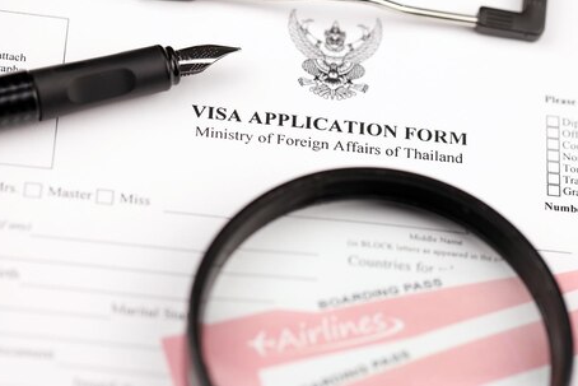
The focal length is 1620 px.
The pen nib at (200, 57) has a depth from the camera of 411 millimeters.
A gripper closing on the pen nib at (200, 57) needs an opening of about 6 millimeters.
